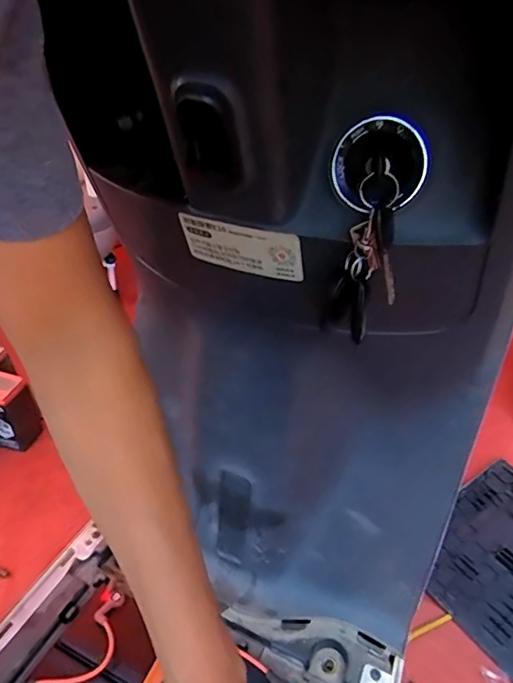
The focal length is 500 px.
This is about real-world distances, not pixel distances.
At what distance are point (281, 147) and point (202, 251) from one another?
0.119m

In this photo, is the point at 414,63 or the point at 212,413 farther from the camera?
the point at 212,413

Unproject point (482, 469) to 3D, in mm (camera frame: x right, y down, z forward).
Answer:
(485, 275, 1077)

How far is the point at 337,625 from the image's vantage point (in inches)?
21.35

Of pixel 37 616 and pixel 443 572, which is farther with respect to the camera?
pixel 443 572

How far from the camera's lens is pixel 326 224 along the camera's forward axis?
1.069 feet

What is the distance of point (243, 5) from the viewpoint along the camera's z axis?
23.6 cm

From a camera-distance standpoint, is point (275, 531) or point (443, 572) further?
point (443, 572)

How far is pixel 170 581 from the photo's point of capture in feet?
0.832

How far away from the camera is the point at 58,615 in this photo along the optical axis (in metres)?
0.564

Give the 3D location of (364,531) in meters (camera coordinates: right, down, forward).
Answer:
(0.115, 0.203, 0.534)

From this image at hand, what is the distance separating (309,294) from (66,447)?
19.5cm

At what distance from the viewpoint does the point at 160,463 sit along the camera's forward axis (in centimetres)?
27.8

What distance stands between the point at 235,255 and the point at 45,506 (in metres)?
0.936

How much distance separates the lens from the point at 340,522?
0.537 m

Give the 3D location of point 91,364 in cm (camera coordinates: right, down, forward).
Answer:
(-8.9, 1.2, 26.9)

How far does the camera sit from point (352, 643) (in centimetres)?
53.7

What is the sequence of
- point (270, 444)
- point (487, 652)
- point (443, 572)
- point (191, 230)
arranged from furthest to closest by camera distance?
point (443, 572) → point (487, 652) → point (270, 444) → point (191, 230)

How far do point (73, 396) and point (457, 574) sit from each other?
887 millimetres

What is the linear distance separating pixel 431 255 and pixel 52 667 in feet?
1.770

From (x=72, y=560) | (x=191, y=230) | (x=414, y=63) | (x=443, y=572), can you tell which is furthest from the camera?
(x=443, y=572)

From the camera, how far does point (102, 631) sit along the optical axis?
54.3 cm

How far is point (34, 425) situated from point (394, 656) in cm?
102.1
